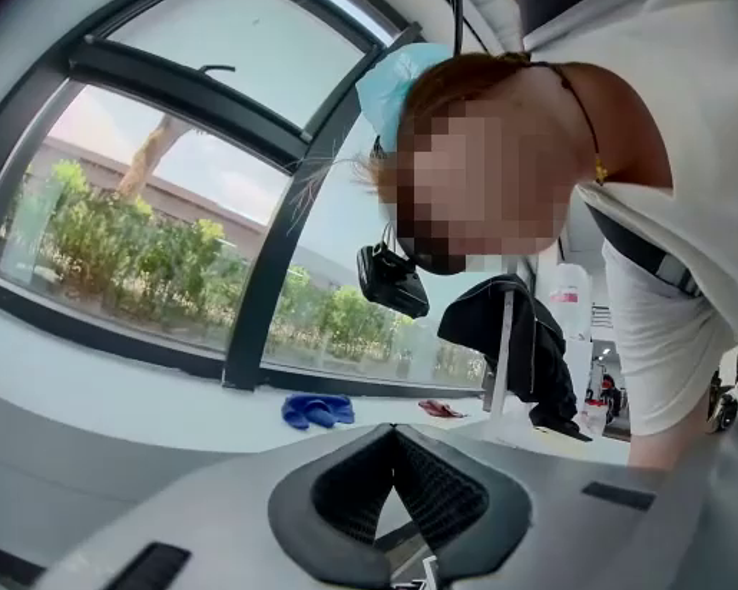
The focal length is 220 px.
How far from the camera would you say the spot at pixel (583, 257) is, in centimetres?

about 264.4 cm

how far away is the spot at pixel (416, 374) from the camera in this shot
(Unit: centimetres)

about 97.2 cm

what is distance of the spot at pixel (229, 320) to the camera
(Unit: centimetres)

about 52.9 cm

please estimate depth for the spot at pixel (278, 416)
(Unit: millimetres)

about 371 mm

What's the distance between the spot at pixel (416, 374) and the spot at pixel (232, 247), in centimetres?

about 89.7 cm

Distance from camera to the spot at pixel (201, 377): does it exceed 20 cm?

yes

